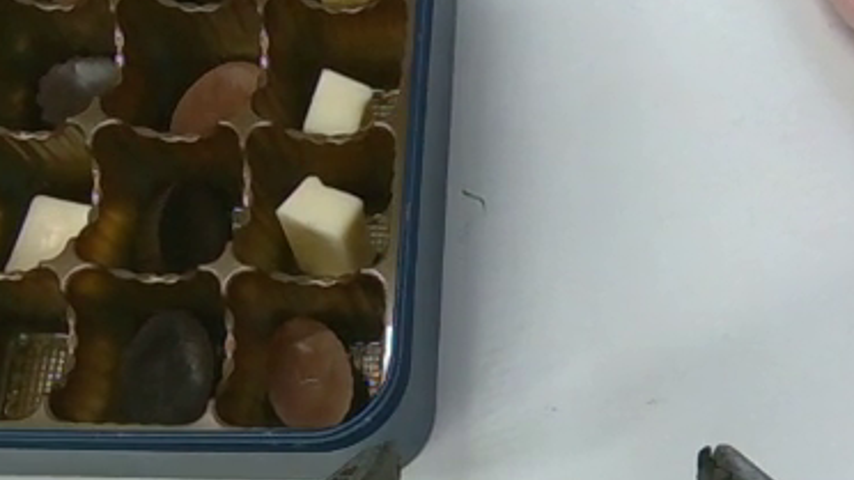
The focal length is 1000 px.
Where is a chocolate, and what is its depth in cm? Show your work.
Location: (308, 370)
Endpoints: (269, 373), (352, 373)
Size in the image = 352 - 269 = 83 px
Real size: about 2.3 cm
Depth = focal length * real size / size in the image = 1000 * 2.3 / 83 = 27.7 cm
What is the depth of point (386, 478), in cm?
13.0
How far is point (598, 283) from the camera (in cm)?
31.1
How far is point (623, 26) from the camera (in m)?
0.337
